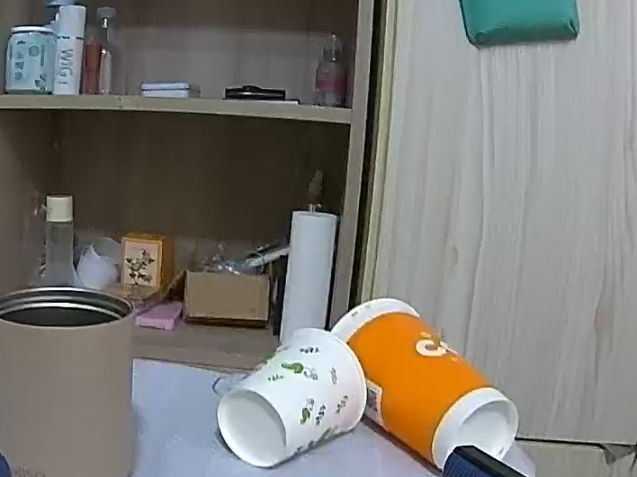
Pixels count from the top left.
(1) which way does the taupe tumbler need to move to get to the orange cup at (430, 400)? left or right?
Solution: right
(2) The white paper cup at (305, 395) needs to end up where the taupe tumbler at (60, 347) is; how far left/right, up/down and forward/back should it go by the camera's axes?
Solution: left 123 mm, then up 35 mm, then back 96 mm
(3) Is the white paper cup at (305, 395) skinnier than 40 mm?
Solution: no
